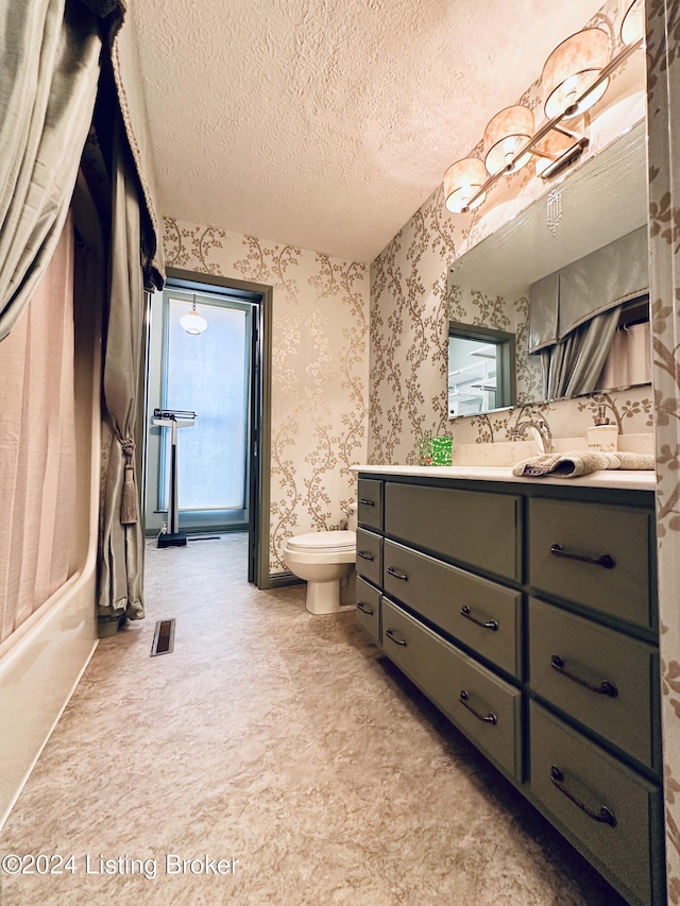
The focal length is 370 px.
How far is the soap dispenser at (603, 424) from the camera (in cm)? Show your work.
Edges: (602, 399), (598, 452)
Physical size ≈ 16.8 cm
Apparent size = √((602 − 598)² + (452 − 399)²) = 53 px
Distance = focal length × physical size ÷ apparent size = 370 × 16.8 ÷ 53 = 117.3 cm
